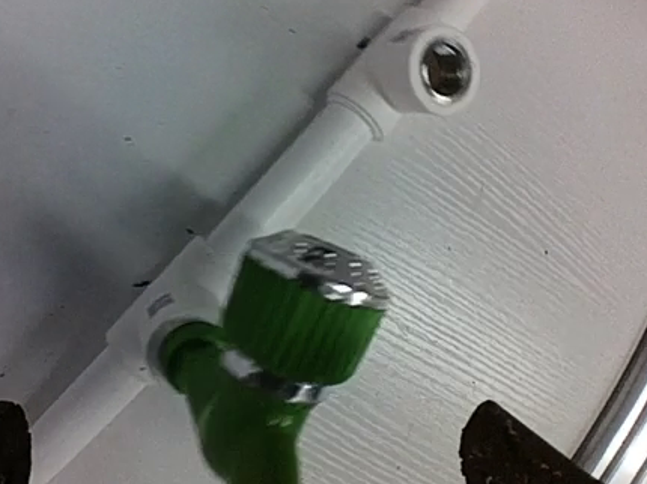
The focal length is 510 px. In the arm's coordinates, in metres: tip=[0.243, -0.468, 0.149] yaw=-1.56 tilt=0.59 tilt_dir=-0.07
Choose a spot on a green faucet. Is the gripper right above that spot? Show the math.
Green faucet: at (294, 335)
Going straight down, the gripper lands at: (248, 407)
Offset right in the picture: about 0.010 m
Offset up in the picture: about 0.018 m
Picture right, in the arm's axes = (cos(yaw), sin(yaw)) = (cos(-1.56), sin(-1.56)) = (0.011, -1.000)
Picture up, in the arm's axes = (-sin(yaw), cos(yaw)) = (1.000, 0.011)
Move = offset right * picture right + offset up * picture up = 0.010 * (0.011, -1.000) + 0.018 * (1.000, 0.011) = (0.018, -0.010) m
New position = tip + move = (0.243, -0.468) + (0.018, -0.010) = (0.261, -0.478) m
Length of the move = sqrt(0.018^2 + (-0.010)^2) = 0.021 m
Lined up (within 0.02 m)? 0.021 >= 0.02, so no
